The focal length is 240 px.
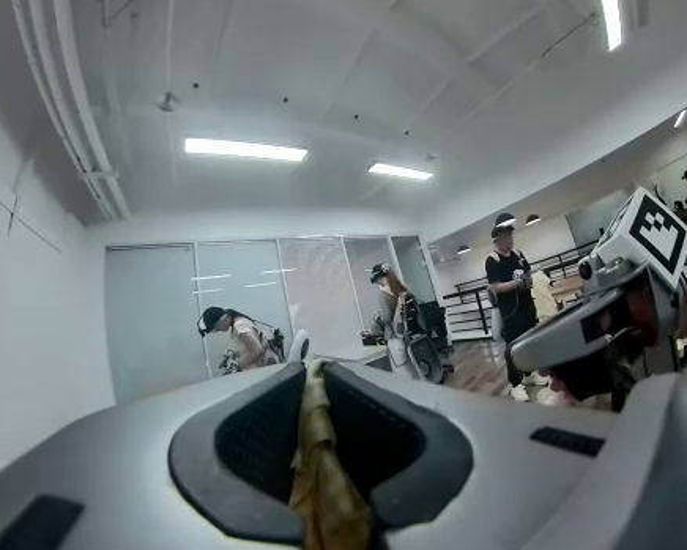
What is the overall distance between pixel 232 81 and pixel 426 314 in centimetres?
417.6

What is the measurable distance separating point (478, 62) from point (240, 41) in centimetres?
300.1

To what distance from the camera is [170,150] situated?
1776mm

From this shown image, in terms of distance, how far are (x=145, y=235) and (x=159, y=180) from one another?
81.1 cm

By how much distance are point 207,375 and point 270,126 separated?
3070mm

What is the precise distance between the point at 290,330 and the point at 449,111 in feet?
13.559

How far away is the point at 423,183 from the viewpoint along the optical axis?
5.234 m

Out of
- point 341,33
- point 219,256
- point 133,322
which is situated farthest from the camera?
point 219,256

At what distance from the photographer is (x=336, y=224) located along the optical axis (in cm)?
385.9

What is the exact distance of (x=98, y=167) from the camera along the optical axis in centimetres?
129.3

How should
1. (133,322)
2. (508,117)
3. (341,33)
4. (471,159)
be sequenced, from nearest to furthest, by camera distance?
(341,33)
(133,322)
(508,117)
(471,159)

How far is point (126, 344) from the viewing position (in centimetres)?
191.5

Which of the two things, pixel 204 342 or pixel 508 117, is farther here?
pixel 508 117

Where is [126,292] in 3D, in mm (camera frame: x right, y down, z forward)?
(-2379, 253, 2015)

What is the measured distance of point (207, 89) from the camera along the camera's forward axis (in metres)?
1.866

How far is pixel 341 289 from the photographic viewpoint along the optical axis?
362.7cm

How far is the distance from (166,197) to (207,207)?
1.840 feet

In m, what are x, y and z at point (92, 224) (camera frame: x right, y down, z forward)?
(-2.929, -0.530, 1.846)

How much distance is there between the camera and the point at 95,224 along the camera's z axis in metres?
1.870

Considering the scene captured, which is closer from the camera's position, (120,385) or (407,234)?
(120,385)

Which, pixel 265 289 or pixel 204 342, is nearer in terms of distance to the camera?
pixel 204 342

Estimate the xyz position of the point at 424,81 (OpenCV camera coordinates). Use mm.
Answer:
(1172, -2538, 2555)

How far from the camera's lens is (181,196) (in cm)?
256.7
